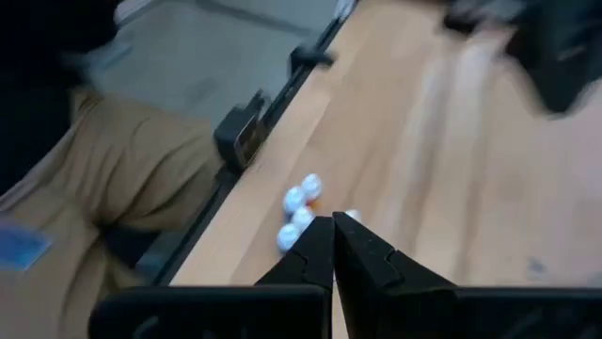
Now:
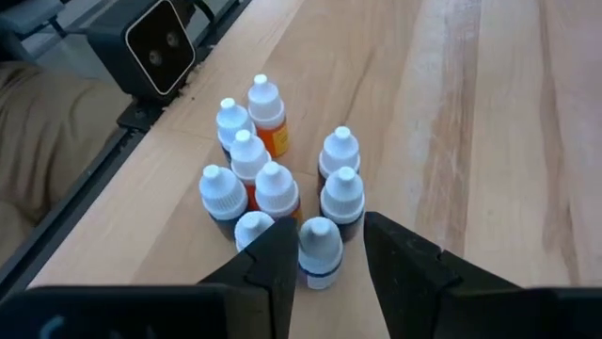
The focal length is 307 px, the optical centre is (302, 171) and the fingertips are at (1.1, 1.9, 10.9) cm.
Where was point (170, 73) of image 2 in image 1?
[250, 153]
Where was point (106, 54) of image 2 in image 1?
[224, 145]
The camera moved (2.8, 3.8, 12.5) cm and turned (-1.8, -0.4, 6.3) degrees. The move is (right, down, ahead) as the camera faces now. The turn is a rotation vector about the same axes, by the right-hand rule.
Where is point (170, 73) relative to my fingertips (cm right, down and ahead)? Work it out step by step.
Same point in image 1: (250, 153)
Lens distortion: small
Without the rotation = (250, 153) rotated by (1.8, 0.4, -6.3) degrees = (250, 149)
Parallax in x = 250 − 170 = 80 px
Pixels from centre = 250 − 302 = -52 px
Depth = (focal length × move right − pixels from centre × move ahead) / parallax = (307 × 2.8 − (-52) × 12.5) / 80 = (859.6 − (-650)) / 80 = 1509.6 / 80 = 18.9 cm
Right of the camera = (x − centre x) × depth / focal length = (170 − 302) × 18.9 / 307 = -8.1 cm
Down from the camera = (y − centre y) × depth / focal length = (73 − 171) × 18.9 / 307 = -6.0 cm
Offset = (right, down, depth) − fingertips = (-8.1, -6.0, 18.9) − (1.1, 1.9, 10.9) = (-9.2, -7.9, 8.0) cm
Would closing now pinch that exact spot? no
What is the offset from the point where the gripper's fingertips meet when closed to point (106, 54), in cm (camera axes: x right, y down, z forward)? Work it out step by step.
Same point in image 1: (224, 145)
Lens distortion: small
Without the rotation = (224, 145) rotated by (1.8, 0.4, -6.3) degrees = (223, 144)
Parallax in x = 223 − 106 = 117 px
Pixels from centre = 223 − 302 = -79 px
Depth = (focal length × move right − pixels from centre × move ahead) / parallax = (307 × 2.8 − (-79) × 12.5) / 117 = (859.6 − (-987.5)) / 117 = 1847.1 / 117 = 15.8 cm
Right of the camera = (x − centre x) × depth / focal length = (106 − 302) × 15.8 / 307 = -10.1 cm
Down from the camera = (y − centre y) × depth / focal length = (54 − 171) × 15.8 / 307 = -6.0 cm
Offset = (right, down, depth) − fingertips = (-10.1, -6.0, 15.8) − (1.1, 1.9, 10.9) = (-11.2, -7.9, 4.9) cm
Would closing now pinch that exact spot? no
